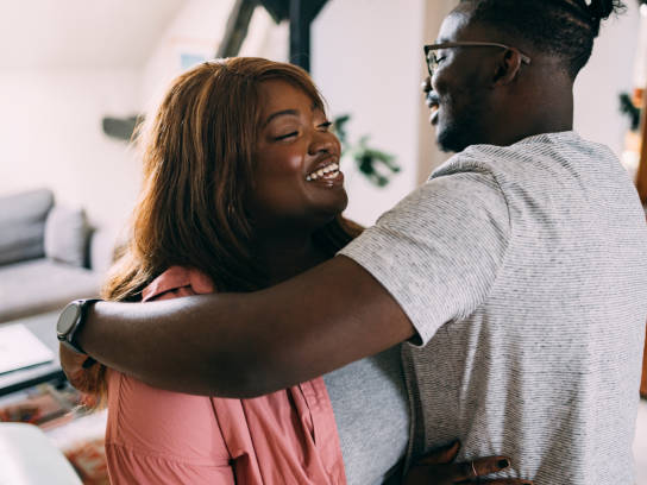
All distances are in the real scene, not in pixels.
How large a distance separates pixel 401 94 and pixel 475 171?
116 inches

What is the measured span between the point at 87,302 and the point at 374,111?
311 centimetres

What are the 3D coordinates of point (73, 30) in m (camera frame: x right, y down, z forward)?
(-1.52, -1.29, 3.61)

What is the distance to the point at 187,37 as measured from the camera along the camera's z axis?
13.4 feet

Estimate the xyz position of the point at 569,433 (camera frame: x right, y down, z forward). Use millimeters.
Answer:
(301, 234, 723)

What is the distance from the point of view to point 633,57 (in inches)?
109

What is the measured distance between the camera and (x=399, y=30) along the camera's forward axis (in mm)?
3426

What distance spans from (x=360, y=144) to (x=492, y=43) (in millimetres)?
2500

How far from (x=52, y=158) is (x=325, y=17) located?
1977mm

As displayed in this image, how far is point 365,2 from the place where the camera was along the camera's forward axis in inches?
142

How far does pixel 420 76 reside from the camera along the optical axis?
3.37m

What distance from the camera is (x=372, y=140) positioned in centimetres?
377

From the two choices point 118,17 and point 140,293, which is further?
point 118,17

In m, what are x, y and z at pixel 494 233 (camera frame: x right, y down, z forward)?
(0.18, -0.01, 0.61)

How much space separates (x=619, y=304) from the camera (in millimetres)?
711

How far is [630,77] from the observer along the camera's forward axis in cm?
282

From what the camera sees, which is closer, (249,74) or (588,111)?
(249,74)

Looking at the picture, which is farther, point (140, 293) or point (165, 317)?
point (140, 293)

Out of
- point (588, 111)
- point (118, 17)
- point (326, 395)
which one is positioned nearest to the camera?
point (326, 395)

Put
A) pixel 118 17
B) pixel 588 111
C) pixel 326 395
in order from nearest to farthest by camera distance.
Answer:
pixel 326 395 < pixel 588 111 < pixel 118 17

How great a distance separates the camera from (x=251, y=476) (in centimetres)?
77

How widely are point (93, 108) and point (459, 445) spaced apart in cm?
369

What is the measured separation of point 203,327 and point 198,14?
3894 mm
